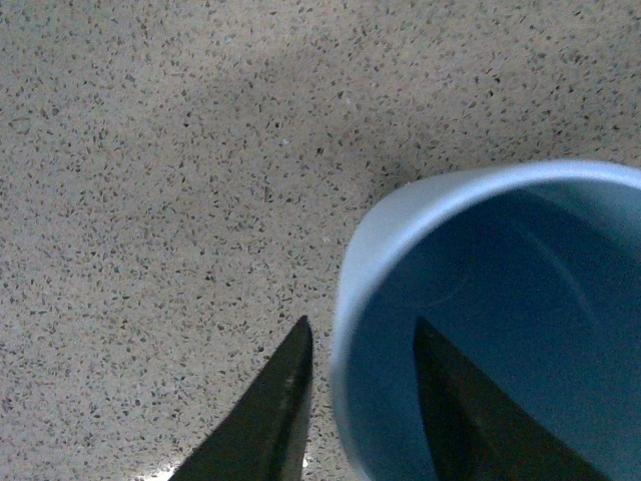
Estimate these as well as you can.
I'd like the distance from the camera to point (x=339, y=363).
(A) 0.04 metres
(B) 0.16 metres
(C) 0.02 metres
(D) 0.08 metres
(D)

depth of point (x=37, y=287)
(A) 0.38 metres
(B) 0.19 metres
(B)

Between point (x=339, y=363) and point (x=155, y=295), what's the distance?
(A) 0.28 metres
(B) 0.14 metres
(B)

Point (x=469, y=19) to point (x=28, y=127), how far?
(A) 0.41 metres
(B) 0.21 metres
(B)

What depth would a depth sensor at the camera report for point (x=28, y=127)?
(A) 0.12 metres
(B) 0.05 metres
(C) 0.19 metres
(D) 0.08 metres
(C)

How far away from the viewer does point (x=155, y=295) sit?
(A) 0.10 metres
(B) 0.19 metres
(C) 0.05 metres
(B)

